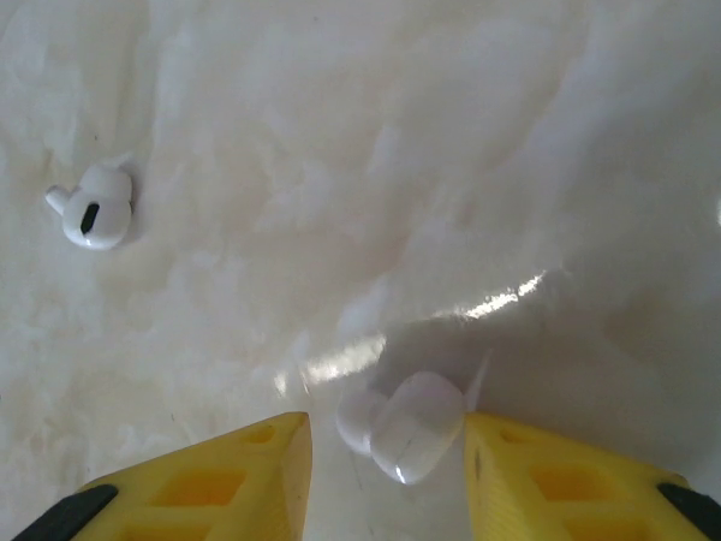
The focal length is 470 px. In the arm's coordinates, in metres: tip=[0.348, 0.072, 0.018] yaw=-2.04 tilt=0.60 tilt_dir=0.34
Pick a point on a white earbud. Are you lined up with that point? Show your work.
White earbud: at (94, 210)
Where the gripper would land, going straight down: (388, 436)
Gap right in the image: about -0.079 m
Gap up in the image: about 0.046 m
Image right, in the arm's axes = (cos(yaw), sin(yaw)) = (cos(-2.04), sin(-2.04)) = (-0.452, -0.892)
Image up, in the arm's axes = (-sin(yaw), cos(yaw)) = (0.892, -0.452)
Move = gap right * image right + gap up * image up = -0.079 * (-0.452, -0.892) + 0.046 * (0.892, -0.452) = (0.077, 0.050) m
Target = tip + move = (0.348, 0.072) + (0.077, 0.050) = (0.425, 0.122) m
Length of the move = sqrt(0.077^2 + 0.050^2) = 0.092 m
Lined up (within 0.02 m)? 0.092 >= 0.02, so no
